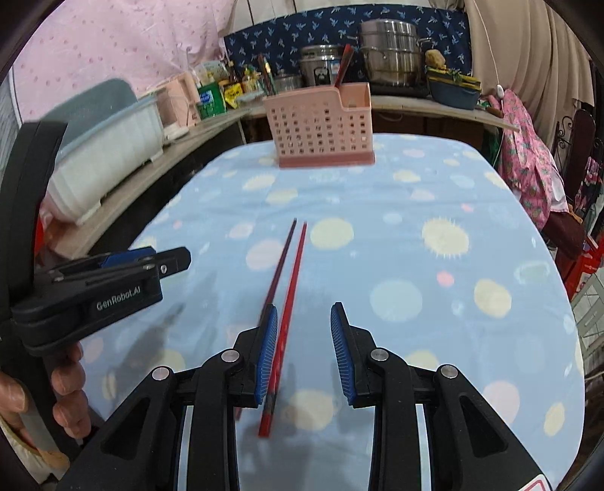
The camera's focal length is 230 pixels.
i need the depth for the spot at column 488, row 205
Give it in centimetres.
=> about 26.4 cm
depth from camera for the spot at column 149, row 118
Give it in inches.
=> about 17.5 in
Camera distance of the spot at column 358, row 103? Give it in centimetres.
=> about 36.3 cm
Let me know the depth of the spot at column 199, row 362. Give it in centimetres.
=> about 19.0 cm
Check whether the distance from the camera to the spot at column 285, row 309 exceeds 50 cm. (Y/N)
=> N
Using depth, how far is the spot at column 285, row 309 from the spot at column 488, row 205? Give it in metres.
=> about 0.324 m
